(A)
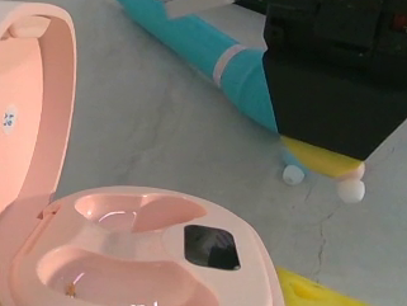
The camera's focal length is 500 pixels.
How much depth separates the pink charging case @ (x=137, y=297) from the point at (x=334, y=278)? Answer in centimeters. roughly 20.9 cm
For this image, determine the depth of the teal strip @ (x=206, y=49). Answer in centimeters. roughly 37.3 cm
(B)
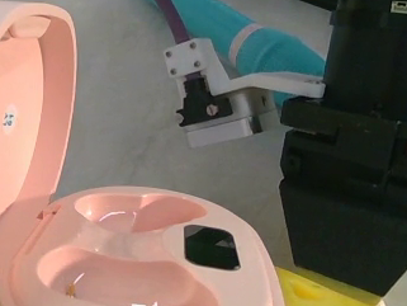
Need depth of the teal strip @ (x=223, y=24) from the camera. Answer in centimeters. roughly 37.3 cm
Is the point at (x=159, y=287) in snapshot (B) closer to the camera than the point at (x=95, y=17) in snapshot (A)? yes
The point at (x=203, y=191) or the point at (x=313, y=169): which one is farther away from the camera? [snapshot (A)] the point at (x=203, y=191)
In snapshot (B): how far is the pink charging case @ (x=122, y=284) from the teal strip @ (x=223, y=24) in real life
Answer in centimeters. roughly 32.0 cm
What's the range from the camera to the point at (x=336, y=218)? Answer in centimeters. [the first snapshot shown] roughly 30.7 cm
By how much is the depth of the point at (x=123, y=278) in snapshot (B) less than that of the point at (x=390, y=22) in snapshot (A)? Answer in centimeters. 9.7 cm
